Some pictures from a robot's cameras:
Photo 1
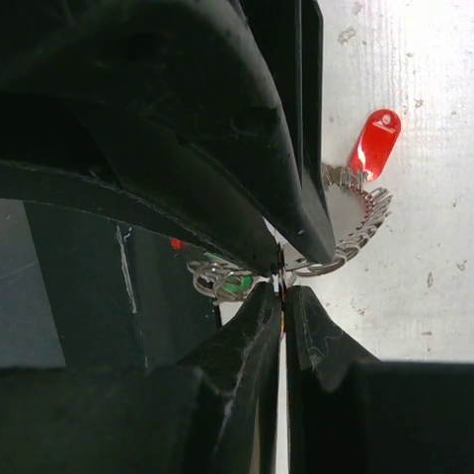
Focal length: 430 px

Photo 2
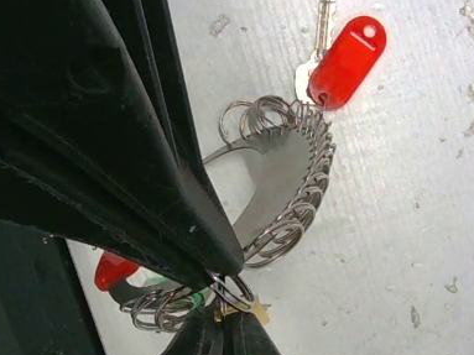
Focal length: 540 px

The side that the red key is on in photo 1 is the right.
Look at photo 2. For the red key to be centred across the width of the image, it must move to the left.
